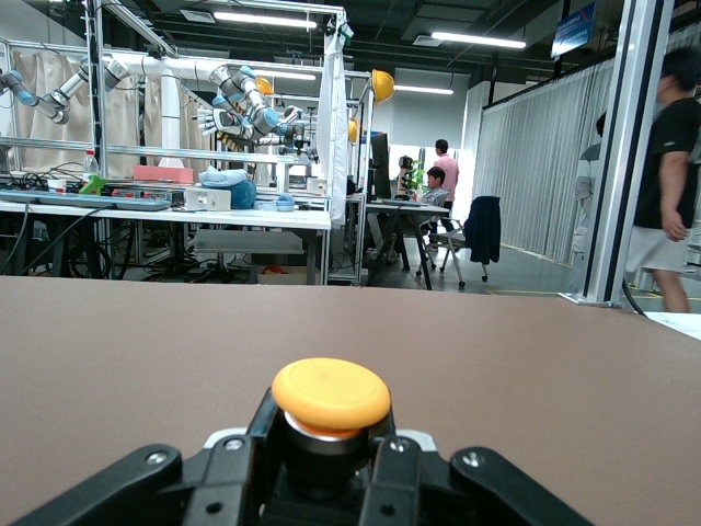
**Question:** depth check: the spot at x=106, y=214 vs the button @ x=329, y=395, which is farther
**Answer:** The spot at x=106, y=214

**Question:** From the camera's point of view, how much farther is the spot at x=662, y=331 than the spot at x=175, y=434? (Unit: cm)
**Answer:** 23.8 centimeters

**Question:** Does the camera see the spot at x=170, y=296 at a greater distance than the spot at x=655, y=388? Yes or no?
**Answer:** Yes

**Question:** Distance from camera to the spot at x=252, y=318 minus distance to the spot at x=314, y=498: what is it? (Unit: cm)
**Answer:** 31.4 centimeters

